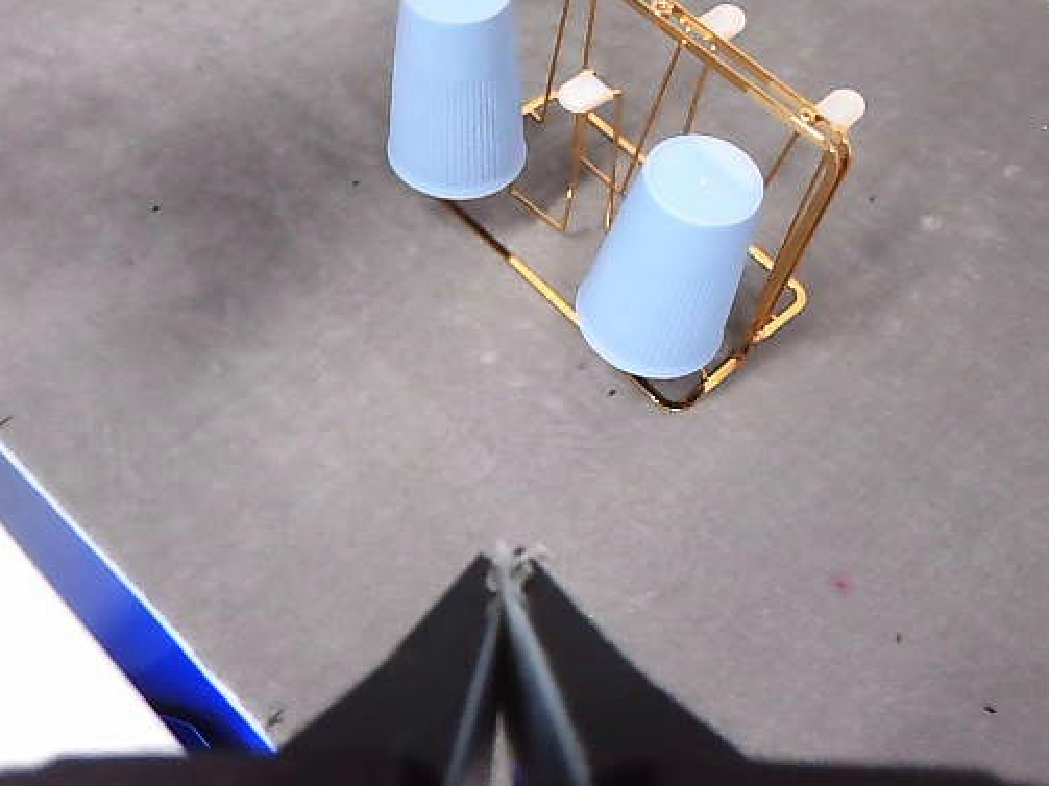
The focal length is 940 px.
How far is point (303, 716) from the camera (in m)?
0.439
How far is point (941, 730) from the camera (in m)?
0.458
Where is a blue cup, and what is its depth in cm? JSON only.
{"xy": [457, 126], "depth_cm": 49.0}
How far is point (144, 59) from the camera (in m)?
0.626
